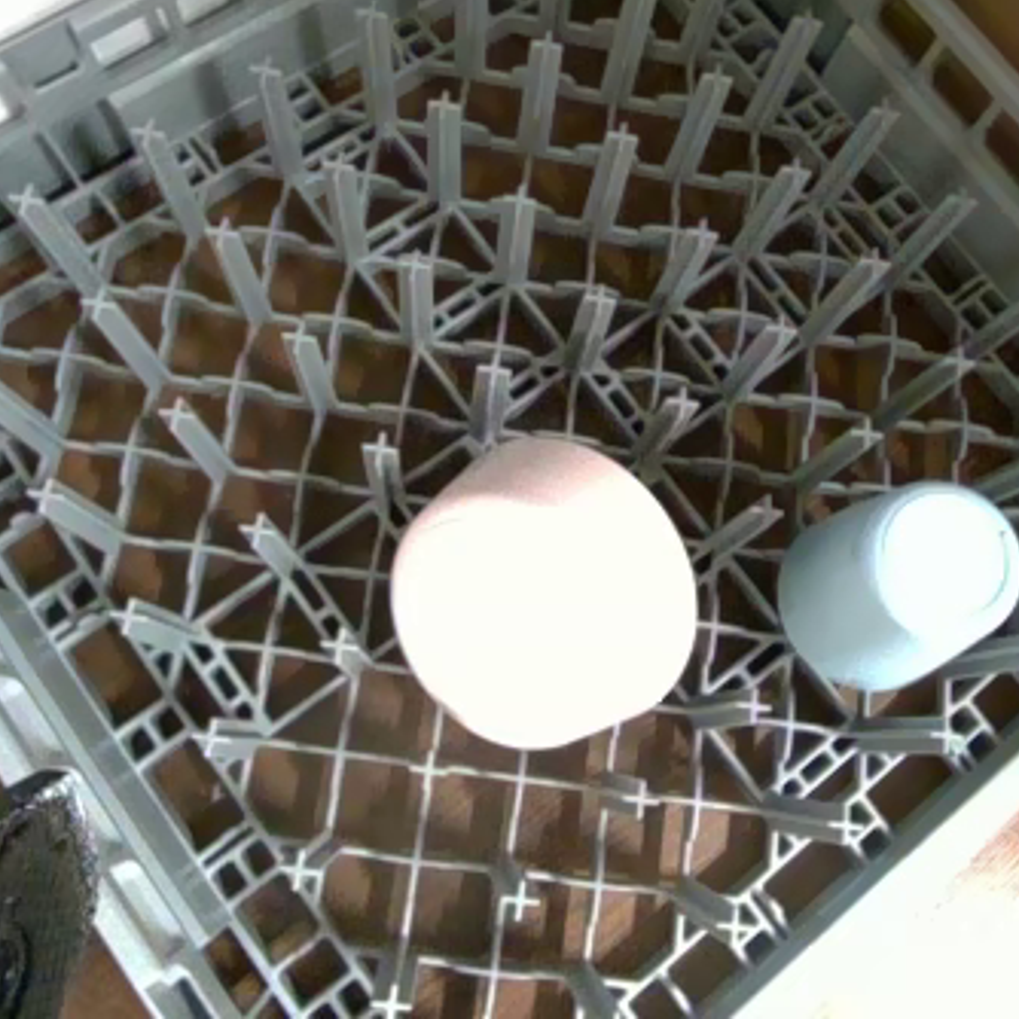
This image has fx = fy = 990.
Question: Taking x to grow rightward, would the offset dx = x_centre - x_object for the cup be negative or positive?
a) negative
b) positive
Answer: a) negative

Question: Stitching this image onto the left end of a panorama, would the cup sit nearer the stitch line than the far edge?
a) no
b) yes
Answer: b) yes

